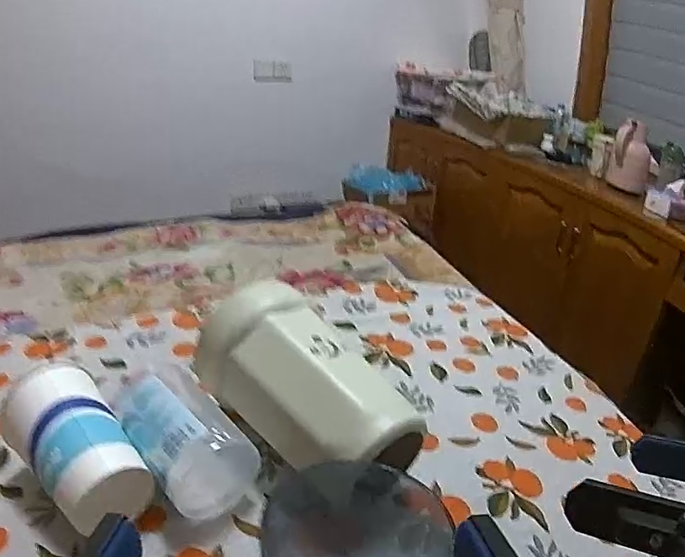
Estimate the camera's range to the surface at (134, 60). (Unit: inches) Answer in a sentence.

The z-distance from the camera to the surface at (134, 60) is 72.8 in.

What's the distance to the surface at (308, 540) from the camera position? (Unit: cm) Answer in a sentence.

Seen from the camera, the surface at (308, 540) lies at a depth of 14.7 cm.

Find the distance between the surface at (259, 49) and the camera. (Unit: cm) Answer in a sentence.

In this image, the depth of the surface at (259, 49) is roughly 205.2 cm.

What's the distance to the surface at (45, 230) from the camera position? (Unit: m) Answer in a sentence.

The surface at (45, 230) lies at roughly 1.953 m from the camera.

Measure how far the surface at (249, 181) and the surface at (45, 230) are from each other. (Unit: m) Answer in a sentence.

The surface at (249, 181) and the surface at (45, 230) are 0.923 m apart.

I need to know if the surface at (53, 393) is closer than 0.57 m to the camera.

Yes.

